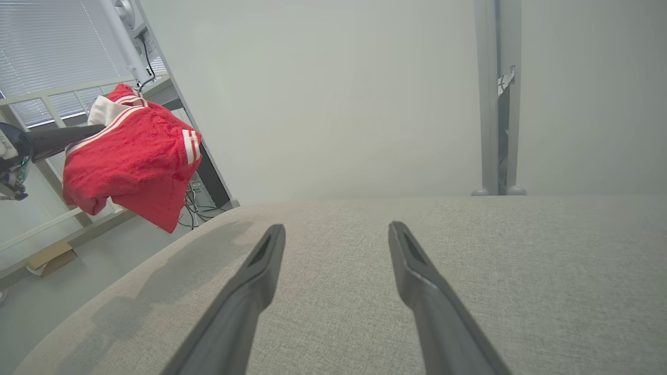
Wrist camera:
Q: In terms of distance to the camera, which is greater: the spot at (183,60) or the spot at (279,75)?
A: spot at (183,60)
Q: What's the z-distance of the spot at (467,259) from the camera, in centimetres?
A: 24.6
Q: Tell me which of the spot at (550,132) and the spot at (619,256) is more distant from the lens.
A: spot at (550,132)
Q: What's the distance to the spot at (98,181) from the camera position, in centimetres?
A: 26.3
Q: How far does the spot at (183,60) sit from the spot at (367,246), in centimetres?
A: 87.7
Q: Depth to the spot at (367,246), please. Measure in centimetres.
A: 31.0
Q: Please compute the straight-line distance between the spot at (467,259) and the spot at (619,256). Measure in centimetres.
A: 11.9
